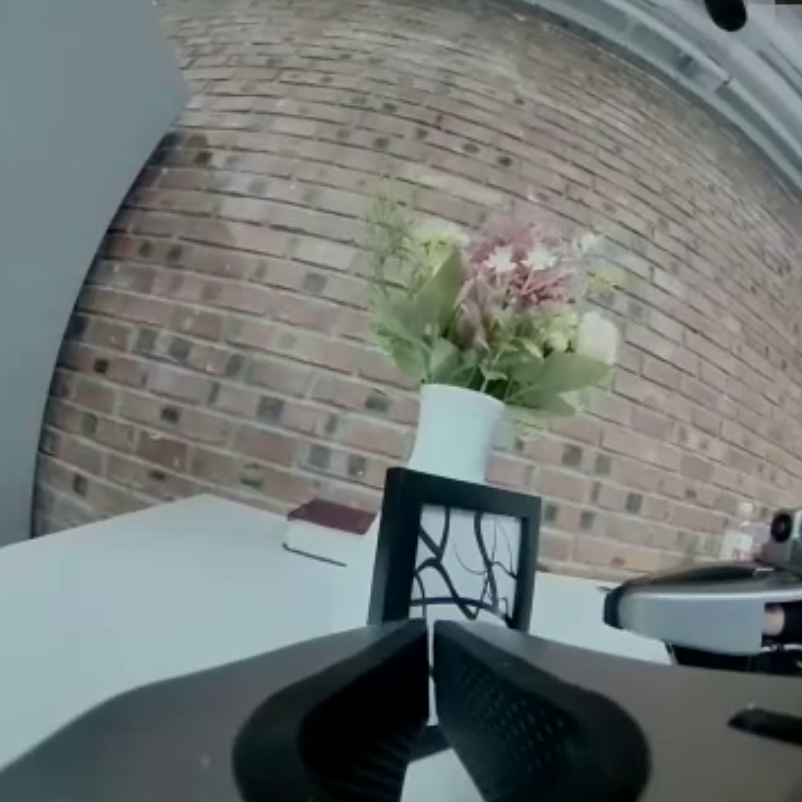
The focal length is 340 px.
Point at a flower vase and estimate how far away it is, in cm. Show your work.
Pixel: (459, 434)
Edges: (418, 425), (497, 441)
Span in pixels = sqrt((497 - 418)^2 + (441 - 425)^2) = 81 px
Actual span: about 5.0 cm
Distance from the camera = focal length * actual span / span in pixels = 340 * 5.0 / 81 = 21.0 cm
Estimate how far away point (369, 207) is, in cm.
57.1
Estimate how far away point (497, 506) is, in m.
0.197
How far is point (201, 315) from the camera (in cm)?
51.8
